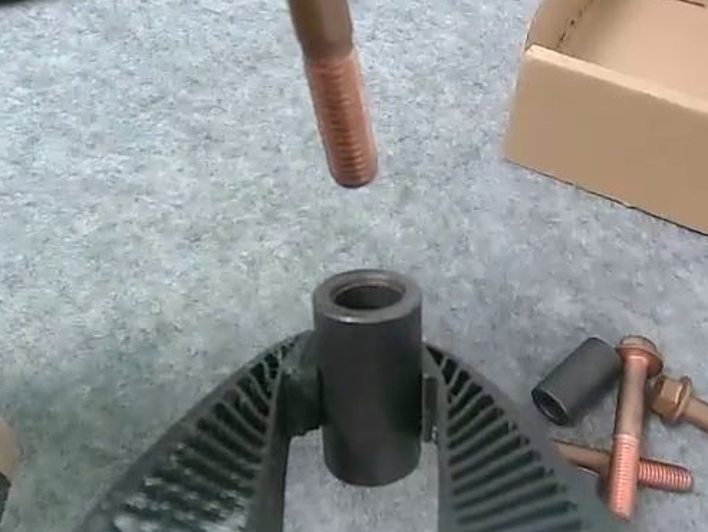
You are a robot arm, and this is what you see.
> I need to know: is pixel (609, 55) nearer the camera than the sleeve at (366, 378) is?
no
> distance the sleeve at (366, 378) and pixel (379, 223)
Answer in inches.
About 7.7 inches apart.
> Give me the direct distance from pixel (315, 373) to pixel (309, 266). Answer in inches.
Around 6.9 inches.
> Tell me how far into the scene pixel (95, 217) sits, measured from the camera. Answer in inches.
12.2 inches, roughly.
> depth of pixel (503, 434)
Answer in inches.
Somewhere near 4.0 inches.
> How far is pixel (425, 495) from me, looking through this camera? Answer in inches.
Close to 9.4 inches.
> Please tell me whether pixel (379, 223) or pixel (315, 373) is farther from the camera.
Probably pixel (379, 223).
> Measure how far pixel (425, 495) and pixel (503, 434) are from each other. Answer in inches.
Looks like 5.8 inches.
